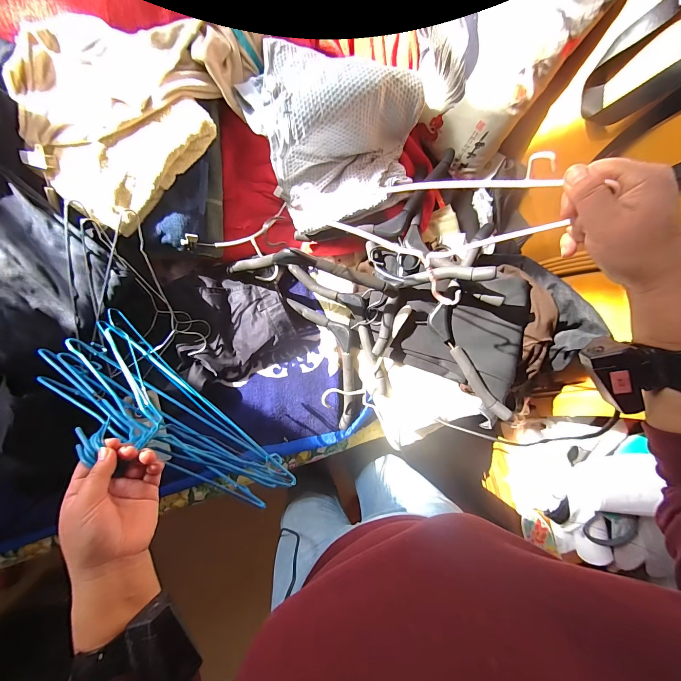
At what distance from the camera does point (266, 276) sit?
724mm

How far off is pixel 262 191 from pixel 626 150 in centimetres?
66.1

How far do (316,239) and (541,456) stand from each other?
0.81 m

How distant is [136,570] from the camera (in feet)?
0.94

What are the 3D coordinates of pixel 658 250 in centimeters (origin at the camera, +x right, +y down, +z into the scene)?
(22.8, -6.4, 22.1)

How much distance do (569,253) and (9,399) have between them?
2.888 ft

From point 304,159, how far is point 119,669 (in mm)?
747

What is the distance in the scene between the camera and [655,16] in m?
0.43

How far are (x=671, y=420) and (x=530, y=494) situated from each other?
0.70 m

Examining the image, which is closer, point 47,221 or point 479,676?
point 479,676

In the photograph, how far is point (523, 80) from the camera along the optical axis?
55.5cm

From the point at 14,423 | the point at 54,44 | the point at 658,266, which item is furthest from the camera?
the point at 14,423

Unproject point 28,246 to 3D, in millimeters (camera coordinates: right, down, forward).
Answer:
(-556, -168, 550)

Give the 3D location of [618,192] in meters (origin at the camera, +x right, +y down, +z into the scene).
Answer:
(0.208, -0.111, 0.231)

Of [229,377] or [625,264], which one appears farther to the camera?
[229,377]

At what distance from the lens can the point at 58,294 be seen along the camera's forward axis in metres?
0.58

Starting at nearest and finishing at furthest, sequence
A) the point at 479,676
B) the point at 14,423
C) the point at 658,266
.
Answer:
the point at 479,676, the point at 658,266, the point at 14,423

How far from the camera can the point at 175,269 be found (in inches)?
29.39

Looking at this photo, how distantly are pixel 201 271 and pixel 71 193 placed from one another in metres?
0.26

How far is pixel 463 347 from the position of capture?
0.67 m

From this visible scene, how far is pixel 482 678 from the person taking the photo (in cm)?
15.4

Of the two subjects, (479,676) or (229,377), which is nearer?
(479,676)

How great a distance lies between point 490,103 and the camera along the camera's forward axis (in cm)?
59.3
